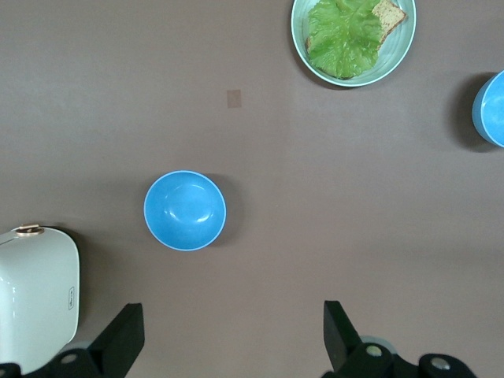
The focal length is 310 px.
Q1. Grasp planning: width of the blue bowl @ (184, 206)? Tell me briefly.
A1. Probably around 134 mm.

